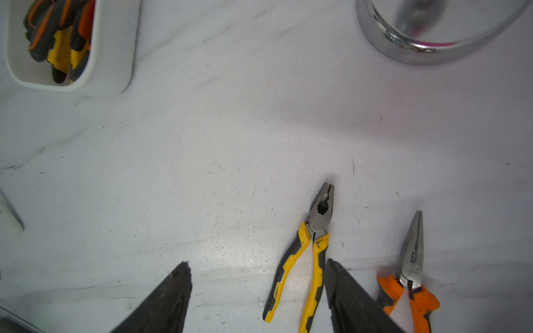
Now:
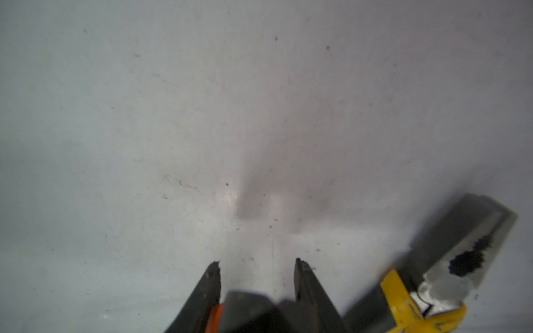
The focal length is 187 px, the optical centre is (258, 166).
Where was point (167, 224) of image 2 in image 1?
[205, 187]
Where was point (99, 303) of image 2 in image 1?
[137, 244]
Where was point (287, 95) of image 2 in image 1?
[265, 138]
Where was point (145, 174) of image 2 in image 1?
[205, 160]
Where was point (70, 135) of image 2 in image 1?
[181, 140]
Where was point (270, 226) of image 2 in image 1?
[252, 192]
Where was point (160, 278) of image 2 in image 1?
[187, 223]
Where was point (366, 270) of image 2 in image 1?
[292, 222]
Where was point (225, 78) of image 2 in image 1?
[246, 130]
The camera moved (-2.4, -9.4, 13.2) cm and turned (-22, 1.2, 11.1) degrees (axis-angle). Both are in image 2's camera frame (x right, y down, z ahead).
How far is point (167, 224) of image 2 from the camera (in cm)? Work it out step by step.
Same point in image 1: (205, 187)
Lens distortion: small
With the camera's turn undone = (205, 187) rotated by (22, -1.2, -11.1) degrees = (198, 125)
Shift in y = 125 − 224 = -99 px
Pixels from centre = 125 − 166 = -41 px
Depth = (focal length × move down − pixels from centre × move ahead) ÷ shift = (187 × (-9.4) − (-41) × 13.2) ÷ (-99) = (-1757.8 − (-541.2)) ÷ (-99) = -1216.6 ÷ (-99) = 12.3 cm
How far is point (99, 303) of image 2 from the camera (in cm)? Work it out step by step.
Same point in image 1: (137, 244)
Lens distortion: small, but non-square pixels can throw off triangulation
Depth ≈ 18.2 cm
